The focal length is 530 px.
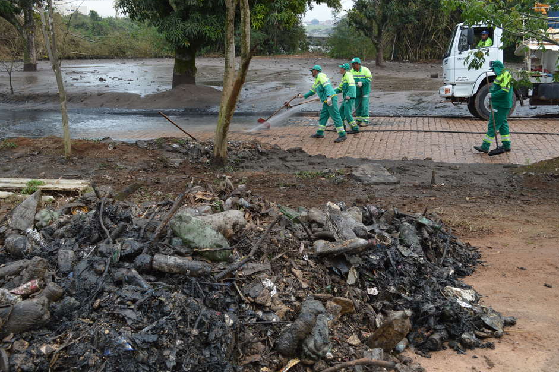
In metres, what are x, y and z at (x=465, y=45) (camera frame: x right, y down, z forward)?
(4.87, -3.68, 13.93)

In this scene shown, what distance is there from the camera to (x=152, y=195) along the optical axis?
8.57 metres

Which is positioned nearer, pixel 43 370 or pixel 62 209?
pixel 43 370

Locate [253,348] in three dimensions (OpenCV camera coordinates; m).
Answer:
(-0.21, 1.30, 4.26)

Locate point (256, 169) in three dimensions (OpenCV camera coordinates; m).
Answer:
(-0.43, -0.31, 10.25)

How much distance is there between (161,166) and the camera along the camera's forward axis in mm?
10104

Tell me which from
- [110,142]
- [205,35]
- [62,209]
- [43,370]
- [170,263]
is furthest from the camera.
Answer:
[205,35]

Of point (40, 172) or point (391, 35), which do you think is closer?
point (40, 172)

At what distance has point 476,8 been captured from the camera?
23.7ft

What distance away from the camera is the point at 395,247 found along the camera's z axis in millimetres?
5758

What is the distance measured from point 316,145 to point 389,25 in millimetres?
13592

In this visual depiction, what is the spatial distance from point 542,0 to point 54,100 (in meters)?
16.5

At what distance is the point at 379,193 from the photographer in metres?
8.82

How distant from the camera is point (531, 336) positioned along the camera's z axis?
4.76 meters

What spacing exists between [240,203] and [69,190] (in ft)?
12.2

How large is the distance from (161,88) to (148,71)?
211 inches

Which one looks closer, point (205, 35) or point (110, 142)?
point (110, 142)

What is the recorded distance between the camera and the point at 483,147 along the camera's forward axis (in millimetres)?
10936

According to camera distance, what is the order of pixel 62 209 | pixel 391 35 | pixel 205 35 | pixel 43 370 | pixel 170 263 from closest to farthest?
1. pixel 43 370
2. pixel 170 263
3. pixel 62 209
4. pixel 205 35
5. pixel 391 35

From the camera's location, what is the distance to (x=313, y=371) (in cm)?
421

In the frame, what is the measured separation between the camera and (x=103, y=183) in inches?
361

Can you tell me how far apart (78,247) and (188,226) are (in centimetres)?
104

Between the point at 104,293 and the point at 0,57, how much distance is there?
96.8 ft
